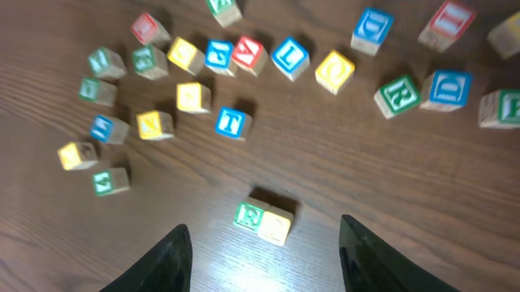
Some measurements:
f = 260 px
1. If paper is unrolled rightward across the image from beyond both, which of the yellow cube near x=335, y=71 or the yellow block near x=183, y=51 vanishes under it second?
the yellow cube
2. A hand sweeping in sideways from the left side of the frame would come level with which one first, the green cube near x=398, y=96 or the blue cube near x=291, y=60?
the blue cube
3. If you spun the picture half a turn, which of the green cube near x=398, y=96 or the yellow block near x=183, y=51 would sit lower in the frame?
the yellow block
4. To put the green cube near x=398, y=96 dead centre, is aiming the camera a bit more to the right the correct fix?
yes
5. Supposing the image were spun a quarter turn four times, would the yellow block near x=183, y=51 lie to the left or right of the blue cube near x=291, y=60?
left
